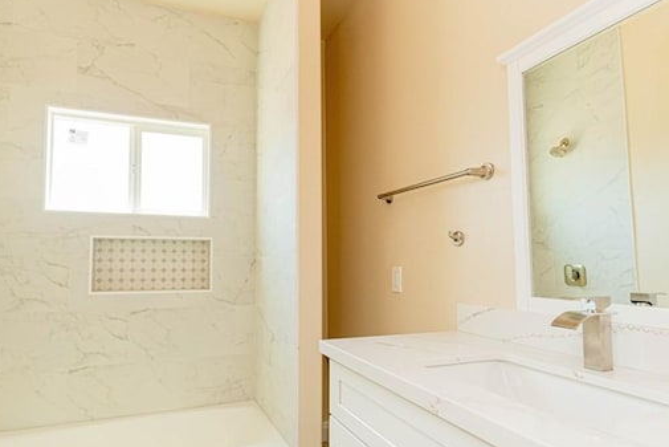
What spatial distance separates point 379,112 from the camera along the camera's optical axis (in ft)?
7.11

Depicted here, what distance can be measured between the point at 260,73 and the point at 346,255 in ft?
3.95

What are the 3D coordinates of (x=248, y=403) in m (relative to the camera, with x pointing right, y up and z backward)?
(-0.49, -1.03, -2.20)

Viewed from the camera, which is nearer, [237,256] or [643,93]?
[643,93]

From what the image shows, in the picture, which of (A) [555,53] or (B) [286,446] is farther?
(B) [286,446]

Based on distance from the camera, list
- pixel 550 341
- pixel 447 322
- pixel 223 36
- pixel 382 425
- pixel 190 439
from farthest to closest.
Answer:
pixel 223 36, pixel 190 439, pixel 447 322, pixel 550 341, pixel 382 425

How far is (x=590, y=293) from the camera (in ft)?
3.59

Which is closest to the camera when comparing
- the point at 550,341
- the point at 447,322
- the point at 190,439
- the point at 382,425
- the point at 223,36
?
the point at 382,425

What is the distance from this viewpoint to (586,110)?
45.4 inches

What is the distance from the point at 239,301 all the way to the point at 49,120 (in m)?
1.38

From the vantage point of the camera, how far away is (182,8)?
233 centimetres

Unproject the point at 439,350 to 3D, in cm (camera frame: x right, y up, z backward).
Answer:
(29, -36, -112)

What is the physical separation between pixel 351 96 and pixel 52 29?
1646mm

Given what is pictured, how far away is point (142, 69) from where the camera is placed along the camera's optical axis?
7.24 ft

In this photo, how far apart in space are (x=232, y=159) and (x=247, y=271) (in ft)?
2.17

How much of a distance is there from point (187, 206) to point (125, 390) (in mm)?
1053

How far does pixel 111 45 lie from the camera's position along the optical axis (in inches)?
85.2

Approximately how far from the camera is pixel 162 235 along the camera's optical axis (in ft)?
7.05

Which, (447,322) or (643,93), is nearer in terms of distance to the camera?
(643,93)

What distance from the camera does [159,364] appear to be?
207cm

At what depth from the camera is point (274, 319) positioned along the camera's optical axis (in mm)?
1957

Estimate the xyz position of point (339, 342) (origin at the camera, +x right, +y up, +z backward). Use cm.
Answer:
(1, -36, -119)

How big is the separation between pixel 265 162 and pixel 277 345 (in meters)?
0.98
